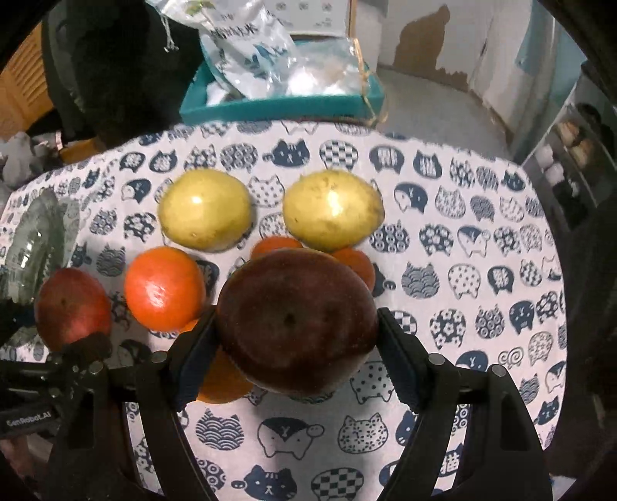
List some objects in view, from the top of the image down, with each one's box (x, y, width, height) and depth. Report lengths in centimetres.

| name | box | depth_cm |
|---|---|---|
| teal box | [180, 62, 204, 63] | 31.7 |
| yellow potato | [158, 169, 94, 83] | 16.3 |
| yellow potato | [283, 170, 102, 82] | 16.4 |
| orange fruit | [251, 236, 52, 23] | 17.4 |
| orange fruit | [125, 247, 82, 84] | 14.3 |
| orange fruit | [331, 247, 45, 44] | 17.0 |
| orange fruit | [180, 320, 73, 84] | 12.4 |

